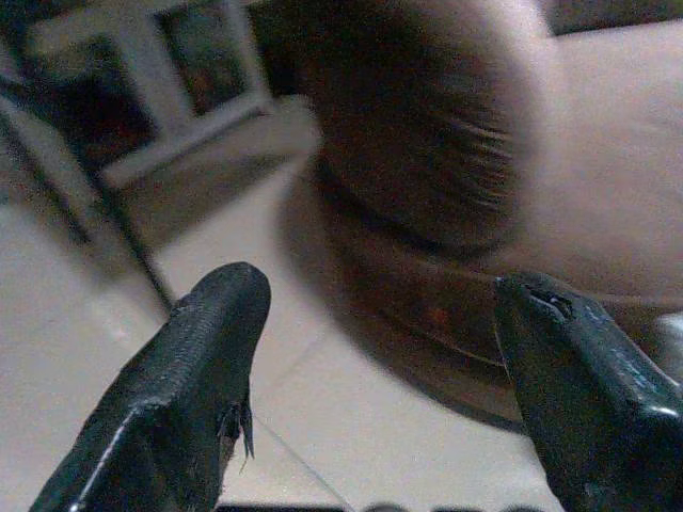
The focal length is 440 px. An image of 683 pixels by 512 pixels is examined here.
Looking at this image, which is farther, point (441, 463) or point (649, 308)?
point (441, 463)

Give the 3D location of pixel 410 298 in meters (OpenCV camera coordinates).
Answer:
(0.080, 0.050, 0.548)

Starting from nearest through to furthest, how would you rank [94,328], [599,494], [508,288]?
[599,494], [508,288], [94,328]

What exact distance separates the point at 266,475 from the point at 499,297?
705 millimetres

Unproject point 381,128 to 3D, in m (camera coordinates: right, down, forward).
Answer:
(0.034, -0.124, 0.419)

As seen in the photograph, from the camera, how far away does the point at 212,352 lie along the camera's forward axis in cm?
6.8

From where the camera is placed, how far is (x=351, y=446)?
27.68 inches

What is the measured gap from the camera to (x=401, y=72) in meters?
0.352

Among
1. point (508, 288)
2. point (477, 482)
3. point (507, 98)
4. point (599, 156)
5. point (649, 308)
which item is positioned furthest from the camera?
point (477, 482)

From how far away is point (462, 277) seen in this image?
475 millimetres

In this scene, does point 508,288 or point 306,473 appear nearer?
point 508,288

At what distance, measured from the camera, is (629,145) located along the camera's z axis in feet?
1.603

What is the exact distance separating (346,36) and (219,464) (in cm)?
37.2

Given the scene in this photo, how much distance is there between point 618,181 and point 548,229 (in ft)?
0.315

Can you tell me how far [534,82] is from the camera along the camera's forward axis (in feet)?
1.082

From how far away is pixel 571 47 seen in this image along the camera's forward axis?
769 mm

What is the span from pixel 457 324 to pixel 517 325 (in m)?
0.448

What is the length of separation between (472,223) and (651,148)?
9.13 inches

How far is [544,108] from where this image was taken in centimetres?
34.6

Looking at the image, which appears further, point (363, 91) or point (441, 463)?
point (441, 463)

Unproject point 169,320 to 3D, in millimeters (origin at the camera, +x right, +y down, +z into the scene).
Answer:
(-30, 11, 74)

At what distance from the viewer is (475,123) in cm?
34.2

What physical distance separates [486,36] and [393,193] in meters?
0.201
